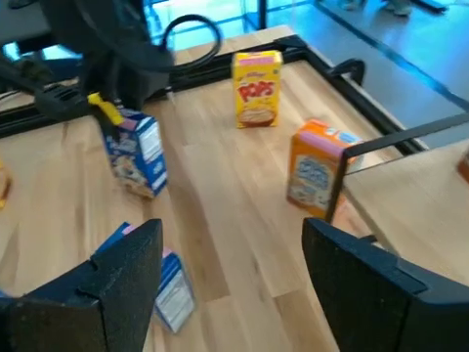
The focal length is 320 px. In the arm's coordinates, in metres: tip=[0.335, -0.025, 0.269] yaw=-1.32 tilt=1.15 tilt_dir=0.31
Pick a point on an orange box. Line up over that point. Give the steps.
Orange box: pixel (317, 178)
Where the gripper would land: below the image
Error right in the image ≈ 0.098 m
Error up in the image ≈ 0.205 m
Image right, in the arm's axes = (cos(yaw), sin(yaw)) = (cos(-1.32), sin(-1.32)) = (0.248, -0.969)
Image up, in the arm's axes = (-sin(yaw), cos(yaw)) = (0.969, 0.248)
Move = error right · image right + error up · image up = 0.098 · (0.248, -0.969) + 0.205 · (0.969, 0.248) = (0.223, -0.044) m
Goal = tip + move = (0.335, -0.025) + (0.223, -0.044) = (0.558, -0.069) m
Distance to move = √(0.223² + (-0.044)²) = 0.227 m
Lined up before moving (within 0.02 m)? 0.227 ≥ 0.02, so no
